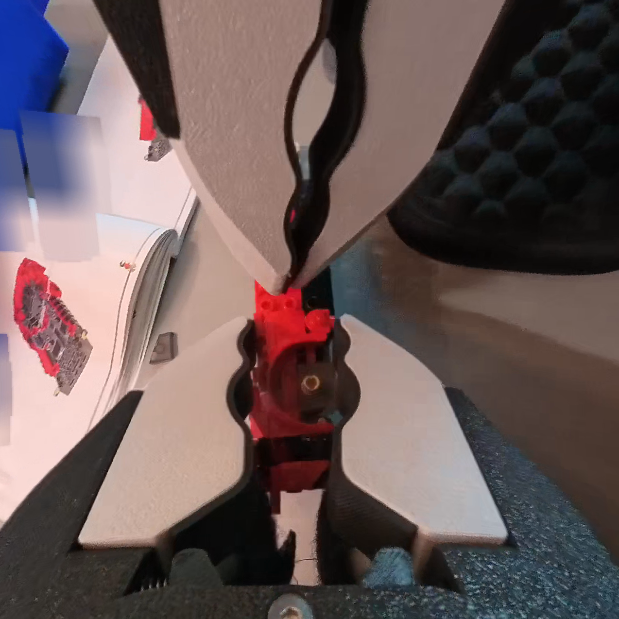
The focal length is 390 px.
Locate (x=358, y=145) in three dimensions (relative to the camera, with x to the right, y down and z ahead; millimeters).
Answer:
(10, -34, 89)

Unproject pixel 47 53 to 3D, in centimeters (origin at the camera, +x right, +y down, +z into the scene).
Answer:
(-18.4, -17.6, 28.6)

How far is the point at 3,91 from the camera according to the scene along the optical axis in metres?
0.262

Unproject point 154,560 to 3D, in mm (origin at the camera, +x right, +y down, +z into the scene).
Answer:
(-25, 41, 58)

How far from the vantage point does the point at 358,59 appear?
0.261 ft

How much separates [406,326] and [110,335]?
159 mm

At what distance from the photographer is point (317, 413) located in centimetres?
12.5

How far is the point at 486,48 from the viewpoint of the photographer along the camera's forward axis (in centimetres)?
8.2

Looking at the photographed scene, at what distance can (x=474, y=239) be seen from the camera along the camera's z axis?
0.169 meters

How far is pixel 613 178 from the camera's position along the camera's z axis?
15.8 cm

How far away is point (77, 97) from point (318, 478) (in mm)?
323

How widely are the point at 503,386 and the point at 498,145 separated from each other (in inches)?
3.91

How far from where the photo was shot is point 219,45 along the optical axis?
7.1cm

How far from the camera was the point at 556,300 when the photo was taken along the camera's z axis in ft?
0.549

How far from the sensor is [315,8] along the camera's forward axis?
7.0cm
